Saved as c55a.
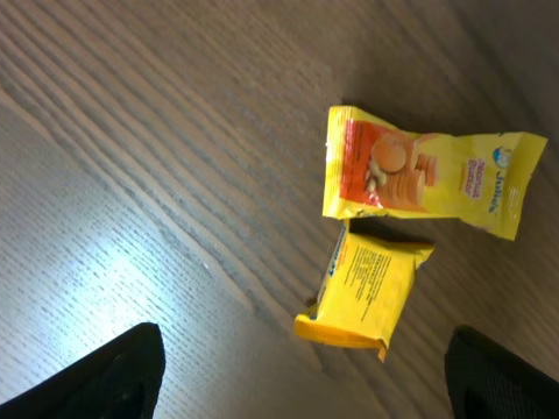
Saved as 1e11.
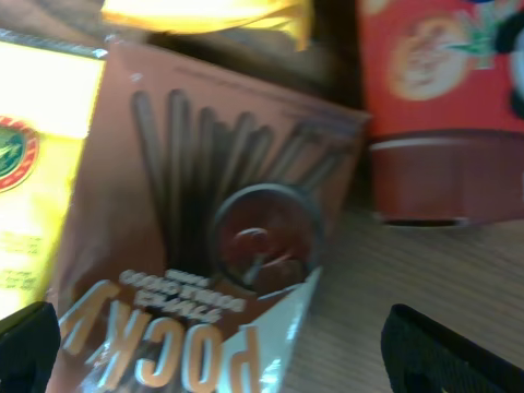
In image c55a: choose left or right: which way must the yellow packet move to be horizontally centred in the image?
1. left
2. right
1
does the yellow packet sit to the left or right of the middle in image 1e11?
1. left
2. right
1
